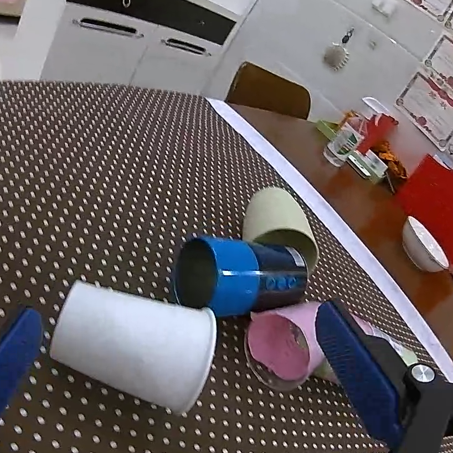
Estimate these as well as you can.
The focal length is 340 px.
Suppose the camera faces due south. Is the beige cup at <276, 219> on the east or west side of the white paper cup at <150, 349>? west
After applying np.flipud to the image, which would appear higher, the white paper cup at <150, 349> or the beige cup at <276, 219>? the white paper cup
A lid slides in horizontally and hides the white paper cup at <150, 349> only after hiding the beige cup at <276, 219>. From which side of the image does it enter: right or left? right
